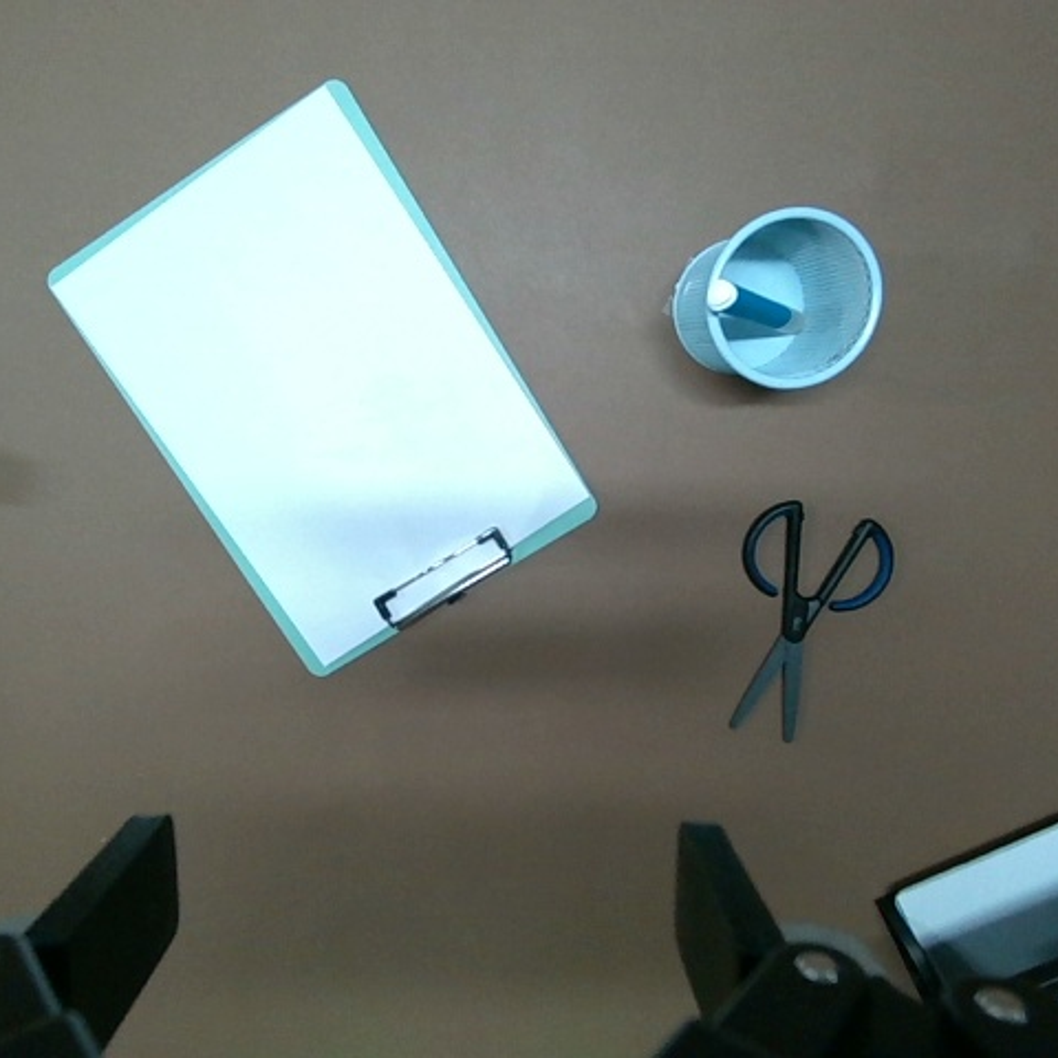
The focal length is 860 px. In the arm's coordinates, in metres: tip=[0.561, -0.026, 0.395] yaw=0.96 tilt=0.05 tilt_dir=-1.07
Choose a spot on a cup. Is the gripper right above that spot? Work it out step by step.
Cup: at (849, 296)
Spot straight below the gripper: (480, 528)
Gap right in the picture: about 0.202 m
Gap up in the picture: about 0.135 m
Picture right, in the arm's axes = (cos(yaw), sin(yaw)) = (cos(0.96), sin(0.96)) = (0.574, 0.819)
Picture up, in the arm's axes = (-sin(yaw), cos(yaw)) = (-0.819, 0.574)
Move = gap right * picture right + gap up * picture up = 0.202 * (0.574, 0.819) + 0.135 * (-0.819, 0.574) = (0.005, 0.243) m
Goal = tip + move = (0.561, -0.026) + (0.005, 0.243) = (0.566, 0.217) m
Length of the move = sqrt(0.005^2 + 0.243^2) = 0.243 m
Lined up (within 0.02 m)? 0.243 >= 0.02, so no
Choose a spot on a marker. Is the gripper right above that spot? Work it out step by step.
Marker: at (750, 305)
Spot straight below the gripper: (480, 528)
Gap right in the picture: about 0.146 m
Gap up in the picture: about 0.130 m
Picture right, in the arm's axes = (cos(yaw), sin(yaw)) = (cos(0.96), sin(0.96)) = (0.574, 0.819)
Picture up, in the arm's axes = (-sin(yaw), cos(yaw)) = (-0.819, 0.574)
Move = gap right * picture right + gap up * picture up = 0.146 * (0.574, 0.819) + 0.130 * (-0.819, 0.574) = (-0.023, 0.194) m
Goal = tip + move = (0.561, -0.026) + (-0.023, 0.194) = (0.538, 0.168) m
Length of the move = sqrt((-0.023)^2 + 0.194^2) = 0.195 m
Lined up (within 0.02 m)? 0.195 >= 0.02, so no
